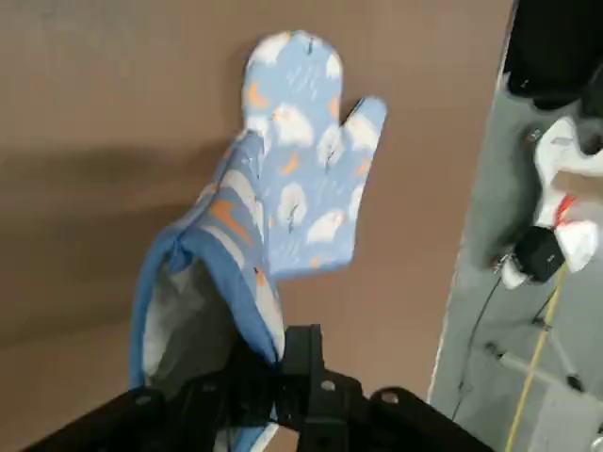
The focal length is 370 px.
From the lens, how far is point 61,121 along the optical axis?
11.88 inches

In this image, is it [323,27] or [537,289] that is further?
[537,289]

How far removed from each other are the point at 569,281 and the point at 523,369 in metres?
0.709

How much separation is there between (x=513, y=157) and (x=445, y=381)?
4.314ft

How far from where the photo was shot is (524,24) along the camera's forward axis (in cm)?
90.5

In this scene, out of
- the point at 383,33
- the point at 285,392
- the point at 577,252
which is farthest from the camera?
the point at 577,252

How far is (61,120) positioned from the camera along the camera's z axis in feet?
0.988

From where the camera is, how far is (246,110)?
1.146ft

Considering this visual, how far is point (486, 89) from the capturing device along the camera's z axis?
50.2 cm

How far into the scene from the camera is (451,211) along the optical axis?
0.551 meters

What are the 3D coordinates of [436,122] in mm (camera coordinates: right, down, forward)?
(176, -142, 482)

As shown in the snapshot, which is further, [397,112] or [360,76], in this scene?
[397,112]

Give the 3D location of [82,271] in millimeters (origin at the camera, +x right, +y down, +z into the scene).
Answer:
(-213, 40, 347)

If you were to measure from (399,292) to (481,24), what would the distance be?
0.382m

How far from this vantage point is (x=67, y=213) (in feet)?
1.066

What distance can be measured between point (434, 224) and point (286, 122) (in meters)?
0.295

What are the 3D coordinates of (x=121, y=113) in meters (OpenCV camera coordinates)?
(-0.161, -0.103, 0.319)

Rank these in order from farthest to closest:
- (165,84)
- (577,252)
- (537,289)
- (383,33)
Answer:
(537,289)
(577,252)
(383,33)
(165,84)

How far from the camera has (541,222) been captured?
1.823 metres

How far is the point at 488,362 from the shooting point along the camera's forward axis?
2.282 metres

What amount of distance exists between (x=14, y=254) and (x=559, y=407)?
8.387ft

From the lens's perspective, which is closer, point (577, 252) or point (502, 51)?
point (502, 51)

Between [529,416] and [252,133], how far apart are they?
329.5cm
